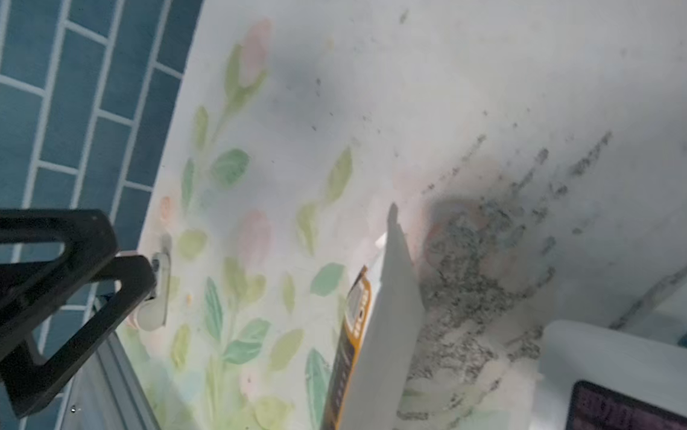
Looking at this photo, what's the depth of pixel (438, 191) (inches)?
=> About 7.4 in.
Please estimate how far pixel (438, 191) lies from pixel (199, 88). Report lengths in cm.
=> About 26.5 cm.
